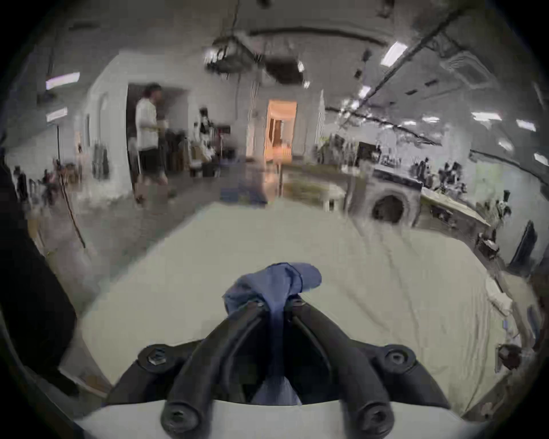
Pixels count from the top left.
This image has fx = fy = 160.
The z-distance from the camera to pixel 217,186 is 3.10 m.
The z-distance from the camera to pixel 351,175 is 1.39 m.
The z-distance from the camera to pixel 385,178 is 1.22 m.
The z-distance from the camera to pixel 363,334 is 0.32 m.
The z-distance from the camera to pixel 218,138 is 4.67 m.
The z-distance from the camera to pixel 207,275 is 0.46 m.
